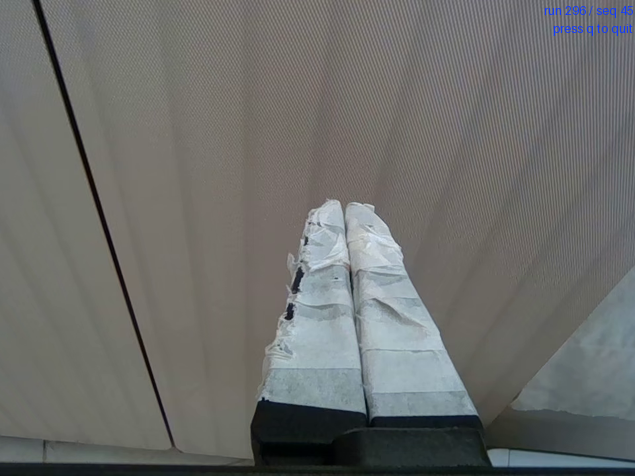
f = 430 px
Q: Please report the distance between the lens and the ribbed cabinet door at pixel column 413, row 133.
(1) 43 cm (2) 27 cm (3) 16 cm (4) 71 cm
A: 2
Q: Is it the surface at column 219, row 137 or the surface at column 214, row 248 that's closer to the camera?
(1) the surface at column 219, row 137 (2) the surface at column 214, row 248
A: 1
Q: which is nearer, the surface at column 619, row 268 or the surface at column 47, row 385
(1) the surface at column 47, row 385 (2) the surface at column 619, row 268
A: 2
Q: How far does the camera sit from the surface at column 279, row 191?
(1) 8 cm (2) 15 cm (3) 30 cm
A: 3
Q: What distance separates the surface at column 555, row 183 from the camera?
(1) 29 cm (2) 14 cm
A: 1
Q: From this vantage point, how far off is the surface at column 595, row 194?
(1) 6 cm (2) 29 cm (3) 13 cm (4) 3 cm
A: 2
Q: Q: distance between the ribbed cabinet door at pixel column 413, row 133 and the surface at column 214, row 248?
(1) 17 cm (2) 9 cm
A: 1
